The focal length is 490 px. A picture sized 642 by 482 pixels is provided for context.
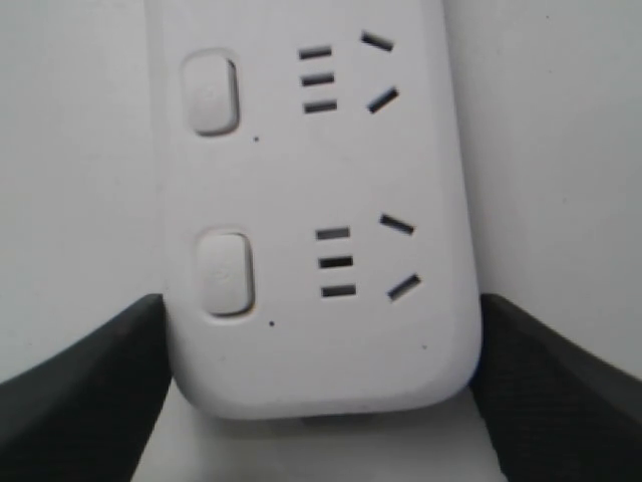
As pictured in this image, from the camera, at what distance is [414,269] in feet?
0.346

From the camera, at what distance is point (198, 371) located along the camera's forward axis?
0.109 meters

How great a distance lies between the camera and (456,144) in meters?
0.110

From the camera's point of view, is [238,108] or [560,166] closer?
[238,108]

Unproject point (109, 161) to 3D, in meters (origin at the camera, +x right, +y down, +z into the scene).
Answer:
(-0.063, -0.017, 0.151)

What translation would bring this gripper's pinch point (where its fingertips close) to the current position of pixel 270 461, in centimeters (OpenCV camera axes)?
(-1.5, 3.5, 1.7)

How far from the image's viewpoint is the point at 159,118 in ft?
0.380

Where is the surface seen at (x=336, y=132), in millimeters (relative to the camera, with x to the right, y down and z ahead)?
(4, -19, 110)

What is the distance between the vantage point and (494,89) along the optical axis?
140 mm

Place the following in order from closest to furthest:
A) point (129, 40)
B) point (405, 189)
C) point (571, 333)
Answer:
point (405, 189) < point (571, 333) < point (129, 40)

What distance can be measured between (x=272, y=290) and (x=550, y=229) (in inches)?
3.10

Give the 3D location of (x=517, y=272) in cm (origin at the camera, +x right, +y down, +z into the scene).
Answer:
(5.4, 1.5, 13.5)

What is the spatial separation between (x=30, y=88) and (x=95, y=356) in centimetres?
10.9

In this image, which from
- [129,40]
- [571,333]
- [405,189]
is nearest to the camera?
[405,189]

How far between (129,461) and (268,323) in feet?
0.122

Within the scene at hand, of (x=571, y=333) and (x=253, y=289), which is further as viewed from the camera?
(x=571, y=333)

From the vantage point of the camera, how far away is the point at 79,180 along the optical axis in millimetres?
151

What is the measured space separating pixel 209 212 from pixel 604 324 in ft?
0.347

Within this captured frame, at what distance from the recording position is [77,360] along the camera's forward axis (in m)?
0.084

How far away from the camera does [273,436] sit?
0.451 ft

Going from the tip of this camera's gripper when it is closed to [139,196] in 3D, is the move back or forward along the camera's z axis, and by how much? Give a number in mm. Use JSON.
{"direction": "forward", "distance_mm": 29}

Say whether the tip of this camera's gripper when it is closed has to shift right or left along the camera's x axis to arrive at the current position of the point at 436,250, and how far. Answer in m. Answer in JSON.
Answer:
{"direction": "right", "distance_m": 0.023}

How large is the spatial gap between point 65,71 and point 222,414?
11.5 centimetres

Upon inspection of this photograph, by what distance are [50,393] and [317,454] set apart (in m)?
0.084

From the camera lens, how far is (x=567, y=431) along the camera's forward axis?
8.0 cm

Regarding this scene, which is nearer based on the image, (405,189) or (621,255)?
(405,189)

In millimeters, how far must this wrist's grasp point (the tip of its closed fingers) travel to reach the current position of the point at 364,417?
29
